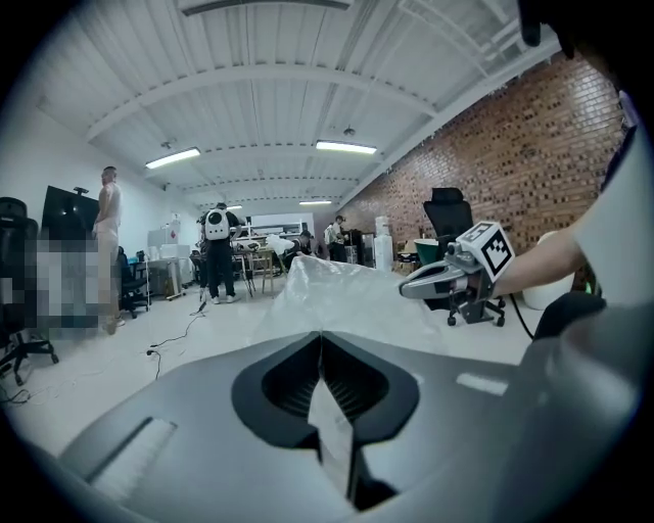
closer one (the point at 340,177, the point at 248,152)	The point at 248,152.
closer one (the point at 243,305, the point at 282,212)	The point at 243,305.
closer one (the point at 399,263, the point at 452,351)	The point at 452,351.
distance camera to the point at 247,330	3.8 feet.
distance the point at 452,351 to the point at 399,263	7.4 feet.
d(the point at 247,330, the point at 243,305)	2.6 feet.
